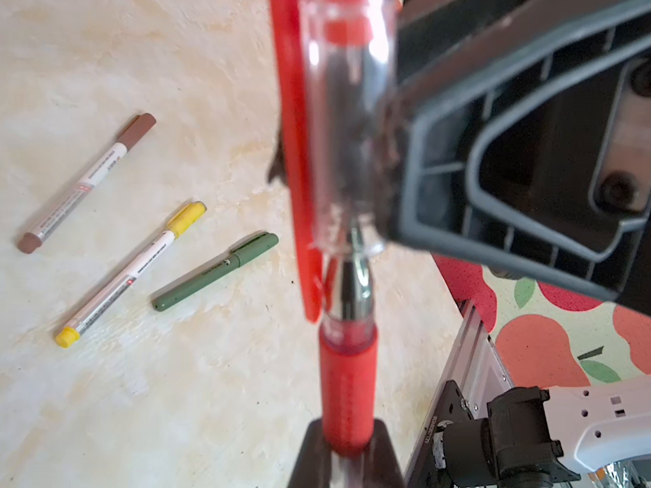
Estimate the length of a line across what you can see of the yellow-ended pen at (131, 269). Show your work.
True size ~ 13.9 cm
Edges: (58, 344), (199, 202)
Apparent size = sqrt((199 - 58)**2 + (344 - 202)**2) = 200 px
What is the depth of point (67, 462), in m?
0.230
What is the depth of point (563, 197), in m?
0.091
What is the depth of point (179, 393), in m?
0.292
